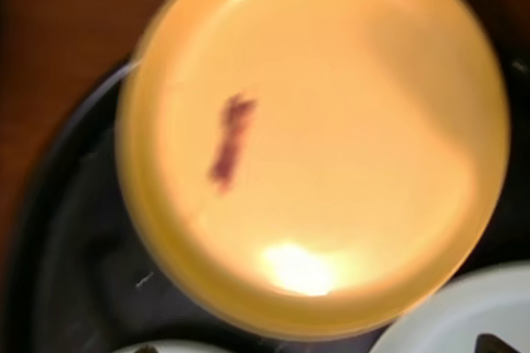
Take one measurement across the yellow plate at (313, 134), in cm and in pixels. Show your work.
Actual size ≈ 18.6 cm
Edge pixels: (116, 139), (506, 139)
Apparent size = 506 − 116 = 390 px
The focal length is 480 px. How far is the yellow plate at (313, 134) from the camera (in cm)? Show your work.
Depth = focal length × actual size ÷ apparent size = 480 × 18.6 ÷ 390 = 22.9 cm
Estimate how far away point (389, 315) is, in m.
0.22
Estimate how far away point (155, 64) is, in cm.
23.7
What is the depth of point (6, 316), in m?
0.29
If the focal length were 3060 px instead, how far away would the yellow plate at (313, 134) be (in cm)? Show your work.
Depth = focal length × actual size ÷ apparent size = 3060 × 18.6 ÷ 390 = 145.9 cm
